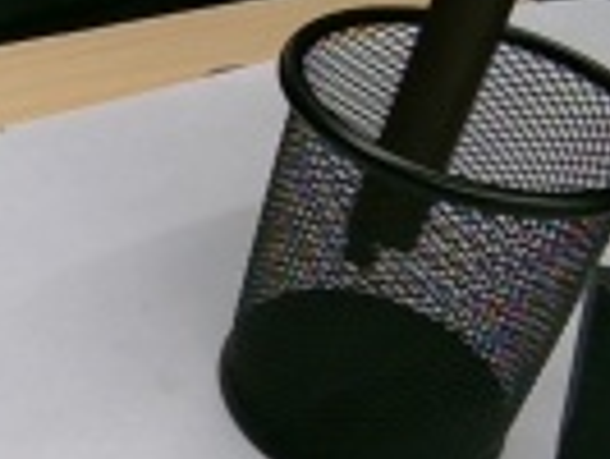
What's the distance between the spot at (575, 162) and the cup at pixel (438, 263)?
(A) 132 millimetres
(B) 15 millimetres
(C) 64 millimetres
(D) 31 millimetres
(C) 64 millimetres
Range to the cup at pixel (438, 263)?
(A) 378 millimetres
(B) 221 millimetres
(C) 647 millimetres
(B) 221 millimetres
Could you work out the distance between the spot at (529, 456) and the spot at (548, 94)?
(A) 179 millimetres
(B) 100 millimetres
(C) 320 millimetres
(B) 100 millimetres
Give an estimate of the distance between the spot at (139, 296) and the spot at (2, 208).
(A) 21 millimetres
(B) 36 millimetres
(C) 109 millimetres
(D) 62 millimetres
(D) 62 millimetres
I wonder if the spot at (575, 162) is further away from the camera than the spot at (139, 296).
(A) Yes
(B) No
(B) No
what depth is the spot at (176, 374) at
(A) 596 millimetres
(B) 286 millimetres
(B) 286 millimetres
